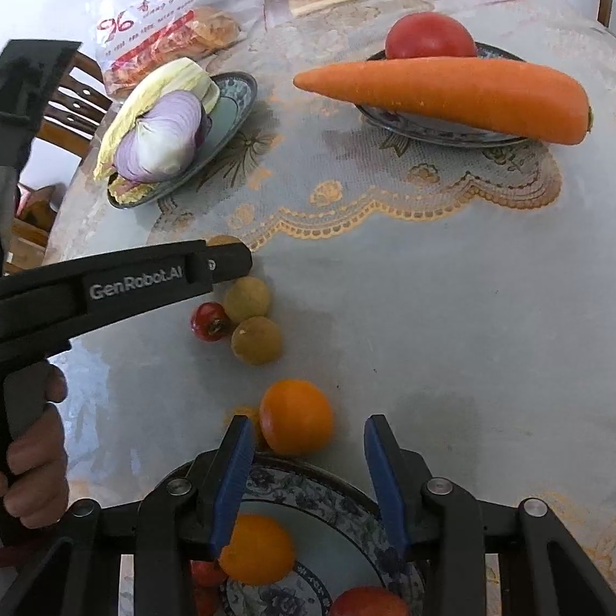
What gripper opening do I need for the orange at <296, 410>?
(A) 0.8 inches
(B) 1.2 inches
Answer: B
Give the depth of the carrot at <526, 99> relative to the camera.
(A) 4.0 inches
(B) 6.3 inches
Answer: A
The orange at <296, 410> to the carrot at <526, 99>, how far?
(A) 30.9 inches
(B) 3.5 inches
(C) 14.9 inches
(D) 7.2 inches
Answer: D
